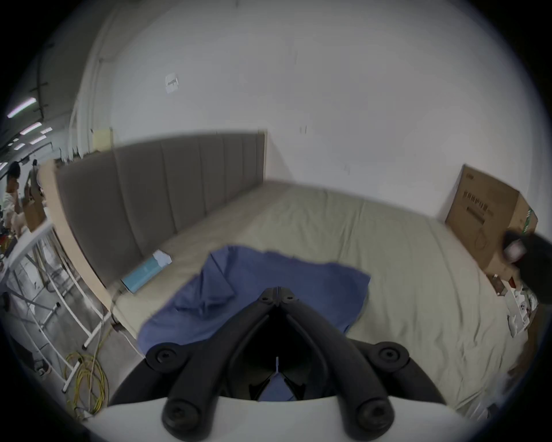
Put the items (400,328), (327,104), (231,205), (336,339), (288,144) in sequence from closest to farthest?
1. (336,339)
2. (400,328)
3. (231,205)
4. (327,104)
5. (288,144)

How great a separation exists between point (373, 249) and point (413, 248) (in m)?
0.236

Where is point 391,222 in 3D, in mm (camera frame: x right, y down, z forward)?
(594, 1, 714)

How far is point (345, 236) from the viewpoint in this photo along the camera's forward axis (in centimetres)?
57.5

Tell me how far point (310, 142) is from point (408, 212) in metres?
0.823

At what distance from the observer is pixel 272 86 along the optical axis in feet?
2.900

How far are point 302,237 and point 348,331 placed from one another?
0.342 m

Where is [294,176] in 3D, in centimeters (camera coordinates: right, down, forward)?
(13.2, -32.7, 114.8)

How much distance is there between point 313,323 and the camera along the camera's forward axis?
66mm

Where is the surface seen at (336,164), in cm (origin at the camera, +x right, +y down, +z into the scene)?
(40.4, -38.3, 101.0)

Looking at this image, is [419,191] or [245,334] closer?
[245,334]

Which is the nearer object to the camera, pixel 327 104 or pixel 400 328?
pixel 400 328

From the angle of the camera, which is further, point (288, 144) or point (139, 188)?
point (288, 144)

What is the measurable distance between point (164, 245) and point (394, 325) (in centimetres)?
69.5

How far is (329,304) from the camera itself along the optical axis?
32.7 centimetres

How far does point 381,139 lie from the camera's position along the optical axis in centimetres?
82.5

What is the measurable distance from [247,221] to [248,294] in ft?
1.084

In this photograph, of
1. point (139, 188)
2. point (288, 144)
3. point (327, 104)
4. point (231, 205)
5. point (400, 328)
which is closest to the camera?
point (400, 328)

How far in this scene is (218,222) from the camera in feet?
2.000

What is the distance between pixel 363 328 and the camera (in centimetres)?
27.0

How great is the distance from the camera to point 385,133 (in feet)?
2.606

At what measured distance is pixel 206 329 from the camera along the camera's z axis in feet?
0.830
